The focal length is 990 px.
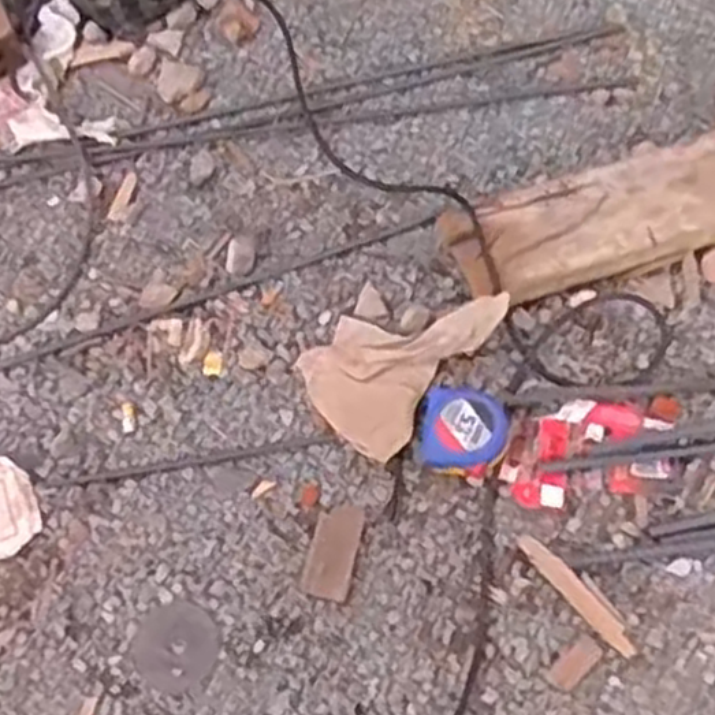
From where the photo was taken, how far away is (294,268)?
93.2 centimetres

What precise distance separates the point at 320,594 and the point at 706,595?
0.298 meters

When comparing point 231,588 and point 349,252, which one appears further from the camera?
point 349,252

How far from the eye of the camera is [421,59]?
1043 millimetres

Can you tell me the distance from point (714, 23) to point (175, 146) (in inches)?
22.63

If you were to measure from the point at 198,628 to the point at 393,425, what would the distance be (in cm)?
22.7

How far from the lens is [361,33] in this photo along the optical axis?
1065 millimetres

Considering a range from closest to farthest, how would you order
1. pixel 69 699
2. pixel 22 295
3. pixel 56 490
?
1. pixel 69 699
2. pixel 56 490
3. pixel 22 295

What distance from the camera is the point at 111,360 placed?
88.9 cm

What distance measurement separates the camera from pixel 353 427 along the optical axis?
847 mm

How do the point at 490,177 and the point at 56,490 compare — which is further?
the point at 490,177

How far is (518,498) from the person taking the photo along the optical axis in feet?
2.694

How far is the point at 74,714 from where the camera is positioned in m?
0.757

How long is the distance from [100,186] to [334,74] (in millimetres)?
271

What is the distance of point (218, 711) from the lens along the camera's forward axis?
755 millimetres

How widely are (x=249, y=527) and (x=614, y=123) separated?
53.4 centimetres

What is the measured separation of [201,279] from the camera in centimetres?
93.0

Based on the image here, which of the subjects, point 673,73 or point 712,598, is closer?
point 712,598

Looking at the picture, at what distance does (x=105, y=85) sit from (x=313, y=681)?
2.167ft

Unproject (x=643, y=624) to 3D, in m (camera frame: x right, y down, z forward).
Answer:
(0.218, 0.203, 0.773)

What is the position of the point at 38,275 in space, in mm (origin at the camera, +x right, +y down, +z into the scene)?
(-306, -79, 943)

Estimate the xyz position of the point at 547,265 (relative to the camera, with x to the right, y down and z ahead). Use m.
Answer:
(0.168, -0.082, 0.886)

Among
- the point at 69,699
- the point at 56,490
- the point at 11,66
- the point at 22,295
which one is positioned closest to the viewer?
the point at 69,699
